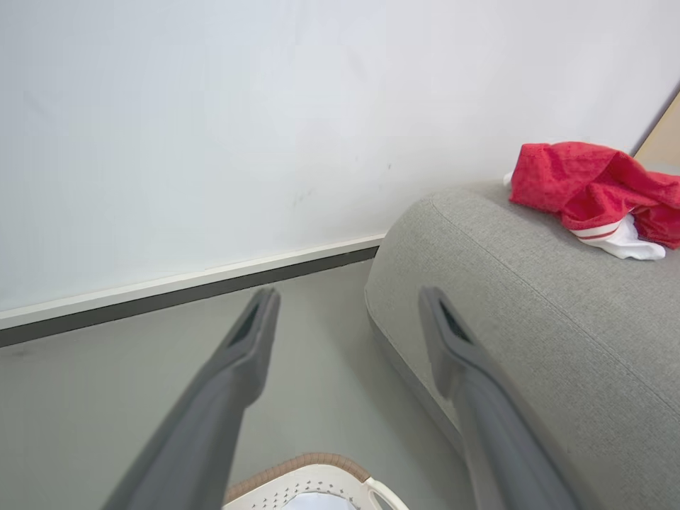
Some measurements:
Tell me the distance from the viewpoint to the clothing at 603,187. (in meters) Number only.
0.389

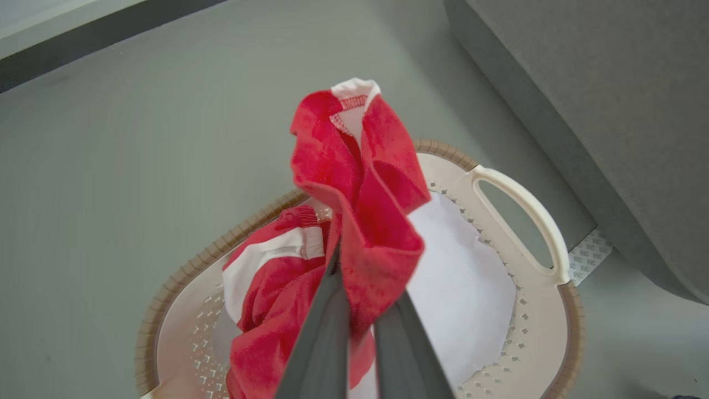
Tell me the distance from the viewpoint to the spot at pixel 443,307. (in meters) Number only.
0.271

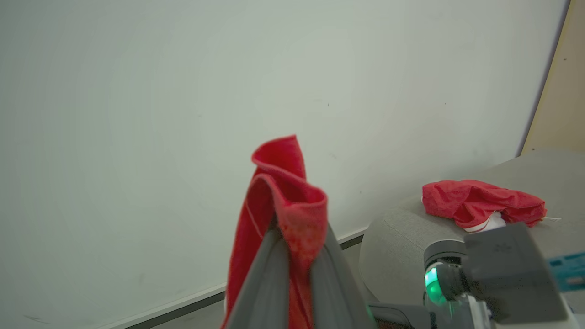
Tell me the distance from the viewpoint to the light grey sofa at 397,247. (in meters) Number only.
0.552

